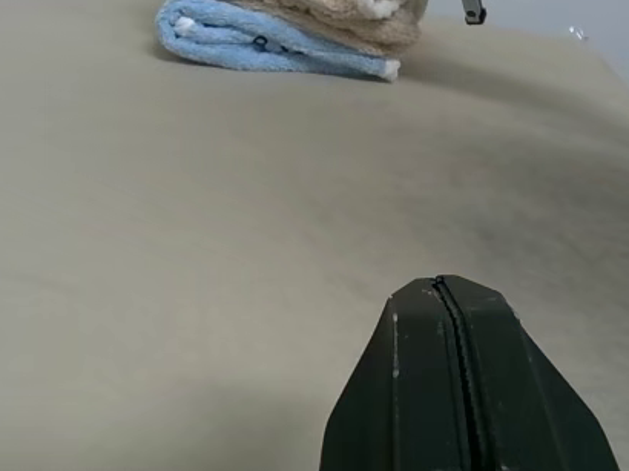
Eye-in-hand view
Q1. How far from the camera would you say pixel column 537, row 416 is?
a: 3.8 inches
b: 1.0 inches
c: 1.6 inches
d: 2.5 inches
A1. d: 2.5 inches

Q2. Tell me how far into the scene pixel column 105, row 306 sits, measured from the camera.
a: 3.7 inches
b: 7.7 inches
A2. b: 7.7 inches

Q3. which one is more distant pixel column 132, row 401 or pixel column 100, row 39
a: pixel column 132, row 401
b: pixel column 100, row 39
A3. b: pixel column 100, row 39

